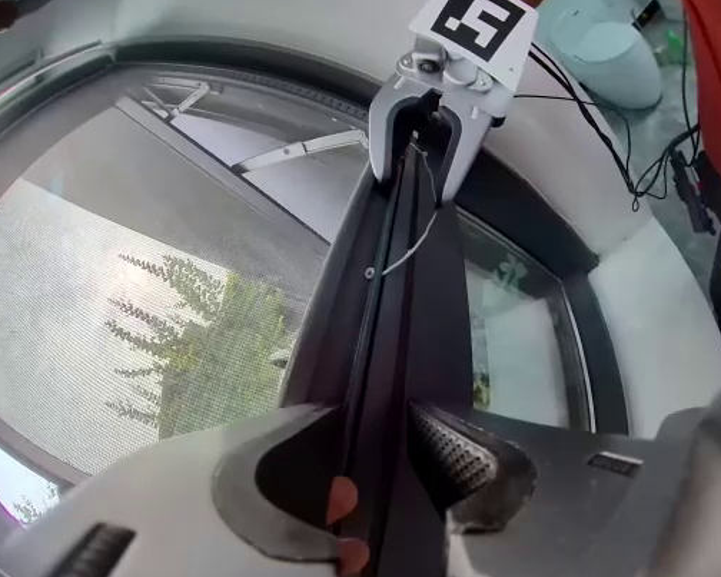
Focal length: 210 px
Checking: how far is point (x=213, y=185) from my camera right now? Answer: Roughly 45.1 cm.
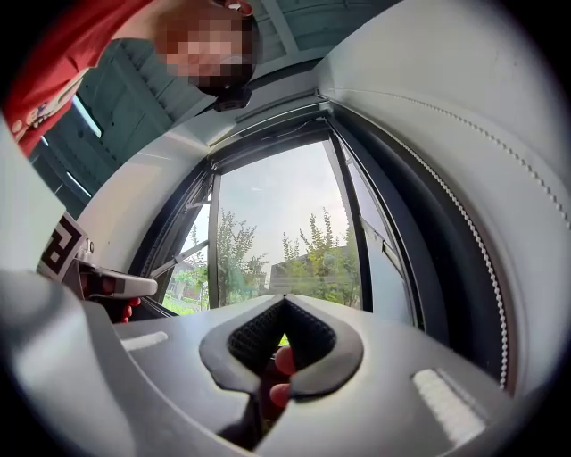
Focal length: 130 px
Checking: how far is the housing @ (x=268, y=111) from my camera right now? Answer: Roughly 93.3 cm.
